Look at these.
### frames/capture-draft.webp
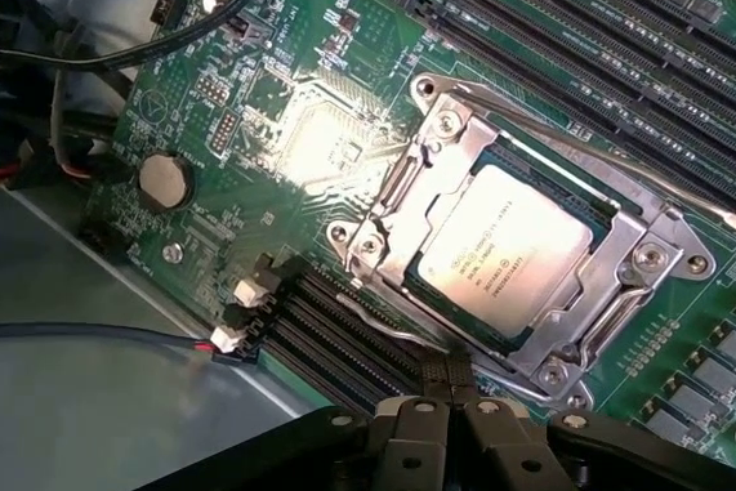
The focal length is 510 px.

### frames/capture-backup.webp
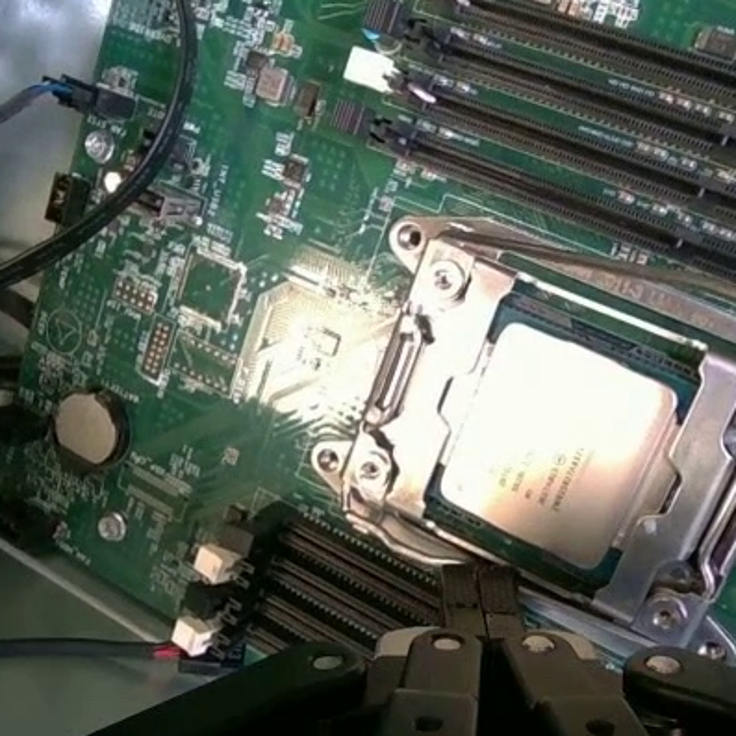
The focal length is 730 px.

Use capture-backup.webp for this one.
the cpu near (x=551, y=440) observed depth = 15 centimetres
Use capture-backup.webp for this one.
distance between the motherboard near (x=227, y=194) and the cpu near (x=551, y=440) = 10 centimetres
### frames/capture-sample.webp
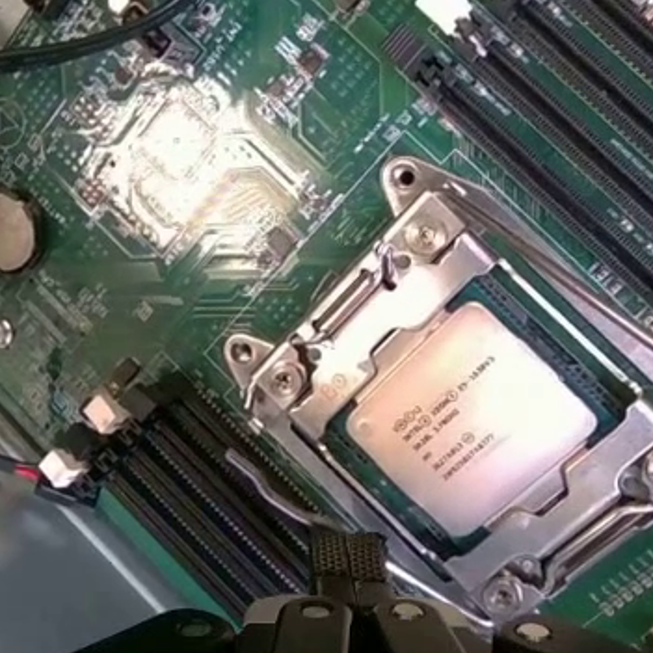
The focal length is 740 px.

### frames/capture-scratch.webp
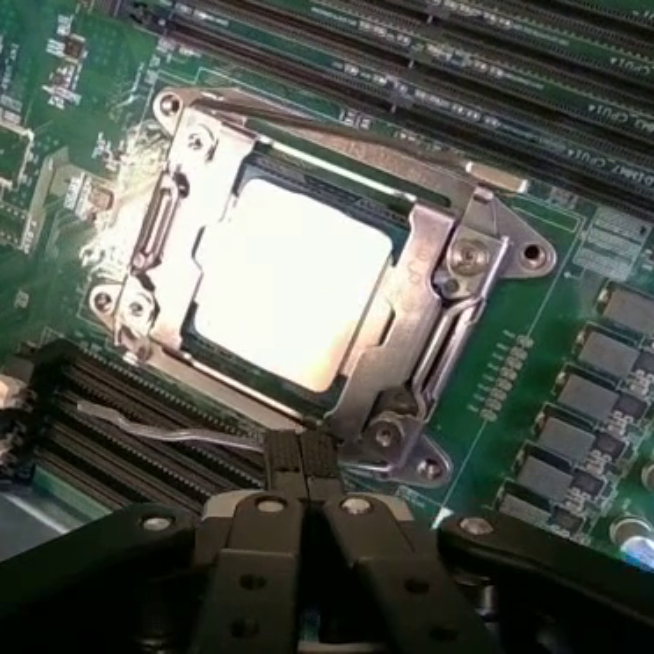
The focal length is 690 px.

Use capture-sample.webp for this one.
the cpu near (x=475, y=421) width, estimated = 4 centimetres
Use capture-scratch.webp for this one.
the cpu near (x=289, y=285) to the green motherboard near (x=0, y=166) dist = 9 centimetres
